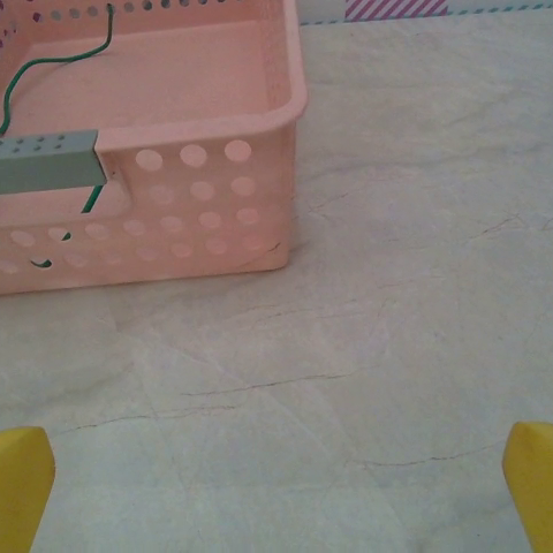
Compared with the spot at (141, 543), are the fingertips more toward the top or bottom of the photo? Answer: Top
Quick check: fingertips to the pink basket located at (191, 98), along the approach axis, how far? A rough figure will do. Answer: 10 in
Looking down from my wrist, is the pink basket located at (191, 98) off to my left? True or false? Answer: True
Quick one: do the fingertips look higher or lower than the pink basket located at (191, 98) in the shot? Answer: Lower
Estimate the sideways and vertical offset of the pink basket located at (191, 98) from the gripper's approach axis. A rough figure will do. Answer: 2 in to the left / 2 in up
